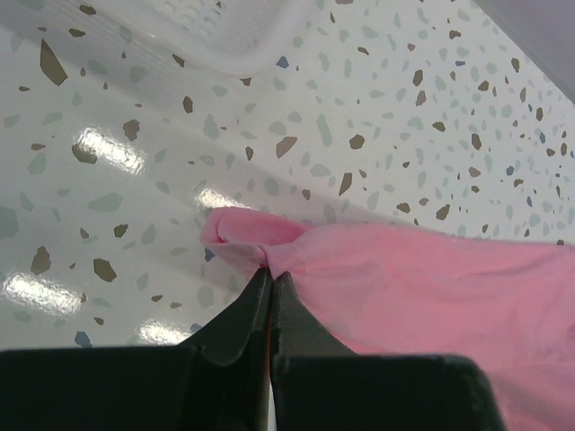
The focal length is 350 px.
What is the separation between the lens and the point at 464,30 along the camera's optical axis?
41.7 centimetres

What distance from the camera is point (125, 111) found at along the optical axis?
0.277 m

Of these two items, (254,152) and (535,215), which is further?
(535,215)

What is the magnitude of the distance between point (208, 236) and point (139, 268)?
0.200 ft

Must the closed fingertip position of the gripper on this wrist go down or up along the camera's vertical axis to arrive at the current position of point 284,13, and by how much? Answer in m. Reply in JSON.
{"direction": "up", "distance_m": 0.152}

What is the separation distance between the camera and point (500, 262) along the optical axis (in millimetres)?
429

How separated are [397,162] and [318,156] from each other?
0.097 metres

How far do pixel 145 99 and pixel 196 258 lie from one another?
0.450ft

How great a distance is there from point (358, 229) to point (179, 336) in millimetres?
189

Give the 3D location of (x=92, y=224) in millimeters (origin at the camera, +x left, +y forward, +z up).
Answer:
(156, 270, -5)

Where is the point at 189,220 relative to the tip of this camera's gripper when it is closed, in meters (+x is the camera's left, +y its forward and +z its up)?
(0.080, 0.150, 0.023)

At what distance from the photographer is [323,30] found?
1.128ft

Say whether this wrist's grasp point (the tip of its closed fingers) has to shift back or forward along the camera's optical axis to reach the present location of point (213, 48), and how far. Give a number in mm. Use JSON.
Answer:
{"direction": "forward", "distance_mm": 51}

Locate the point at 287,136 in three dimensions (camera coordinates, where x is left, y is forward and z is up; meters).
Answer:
(0.006, 0.331, 0.078)

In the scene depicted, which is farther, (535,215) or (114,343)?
(535,215)

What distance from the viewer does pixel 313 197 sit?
0.343m

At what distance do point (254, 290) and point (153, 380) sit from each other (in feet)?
0.272

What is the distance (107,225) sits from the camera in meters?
0.274

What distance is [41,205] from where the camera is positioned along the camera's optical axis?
25.6 centimetres

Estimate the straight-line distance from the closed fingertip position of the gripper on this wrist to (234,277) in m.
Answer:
0.174

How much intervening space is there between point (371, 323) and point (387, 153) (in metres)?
0.178

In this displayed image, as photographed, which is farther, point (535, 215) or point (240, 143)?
point (535, 215)

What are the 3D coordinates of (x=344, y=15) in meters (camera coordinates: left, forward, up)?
(-0.052, 0.352, 0.206)

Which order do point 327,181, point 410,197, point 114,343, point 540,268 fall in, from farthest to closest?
point 540,268
point 410,197
point 327,181
point 114,343

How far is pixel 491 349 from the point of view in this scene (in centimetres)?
40.9

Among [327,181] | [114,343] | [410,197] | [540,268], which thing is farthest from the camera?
[540,268]

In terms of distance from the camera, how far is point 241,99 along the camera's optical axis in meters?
0.313
